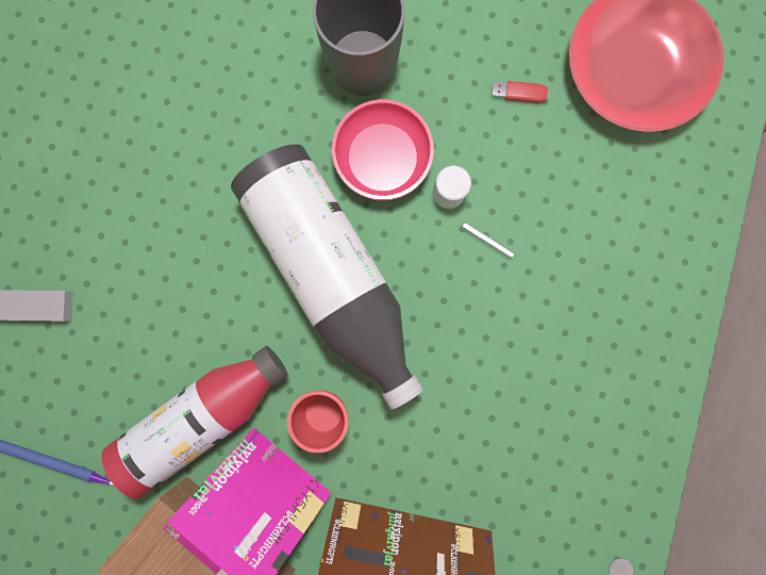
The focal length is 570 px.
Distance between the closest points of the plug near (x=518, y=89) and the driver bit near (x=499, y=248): 11.2 cm
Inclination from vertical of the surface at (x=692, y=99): 41 deg
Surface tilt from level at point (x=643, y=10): 42 deg
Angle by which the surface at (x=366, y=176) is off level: 0 deg
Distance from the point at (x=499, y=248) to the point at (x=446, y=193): 6.9 cm
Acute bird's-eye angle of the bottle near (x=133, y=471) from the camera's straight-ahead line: 53 deg
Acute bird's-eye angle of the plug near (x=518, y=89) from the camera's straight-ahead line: 85 deg
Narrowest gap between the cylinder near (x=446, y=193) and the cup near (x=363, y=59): 9.0 cm
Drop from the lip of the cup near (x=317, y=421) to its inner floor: 4.2 cm
